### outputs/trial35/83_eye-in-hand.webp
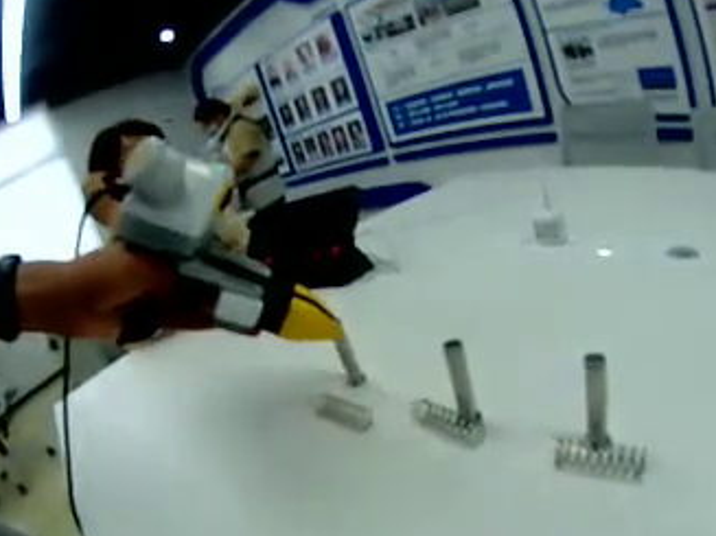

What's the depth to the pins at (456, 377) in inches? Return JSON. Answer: {"value_in": 10.4}
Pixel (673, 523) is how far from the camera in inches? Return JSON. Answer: {"value_in": 6.0}
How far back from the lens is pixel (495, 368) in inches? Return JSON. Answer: {"value_in": 12.9}
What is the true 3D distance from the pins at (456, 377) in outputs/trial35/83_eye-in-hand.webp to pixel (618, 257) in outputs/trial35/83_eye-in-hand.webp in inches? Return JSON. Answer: {"value_in": 12.5}
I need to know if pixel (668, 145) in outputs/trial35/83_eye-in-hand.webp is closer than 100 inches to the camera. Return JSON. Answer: {"value": true}
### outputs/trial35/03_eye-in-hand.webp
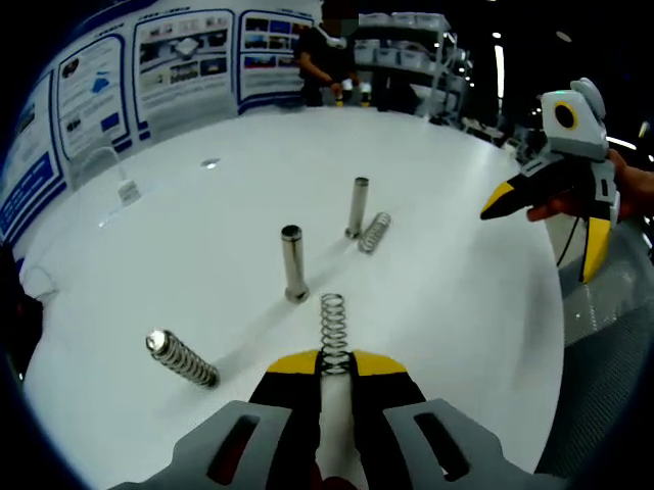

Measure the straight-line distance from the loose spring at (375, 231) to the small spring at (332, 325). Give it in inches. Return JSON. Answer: {"value_in": 4.0}
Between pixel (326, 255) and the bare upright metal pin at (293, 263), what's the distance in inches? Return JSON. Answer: {"value_in": 2.5}
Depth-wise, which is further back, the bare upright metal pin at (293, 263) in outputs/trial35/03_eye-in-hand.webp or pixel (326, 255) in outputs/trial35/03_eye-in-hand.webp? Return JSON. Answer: {"value": "pixel (326, 255) in outputs/trial35/03_eye-in-hand.webp"}
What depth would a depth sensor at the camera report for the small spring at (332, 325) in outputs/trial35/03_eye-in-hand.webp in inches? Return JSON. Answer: {"value_in": 5.4}
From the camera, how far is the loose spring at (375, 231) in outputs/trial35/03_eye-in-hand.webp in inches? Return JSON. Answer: {"value_in": 7.9}
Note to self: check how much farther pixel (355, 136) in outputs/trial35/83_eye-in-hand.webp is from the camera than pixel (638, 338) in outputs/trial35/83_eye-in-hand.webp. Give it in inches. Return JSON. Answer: {"value_in": 115.8}
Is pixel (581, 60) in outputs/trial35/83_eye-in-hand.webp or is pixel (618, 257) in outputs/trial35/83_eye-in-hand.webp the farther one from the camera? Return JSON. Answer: {"value": "pixel (581, 60) in outputs/trial35/83_eye-in-hand.webp"}
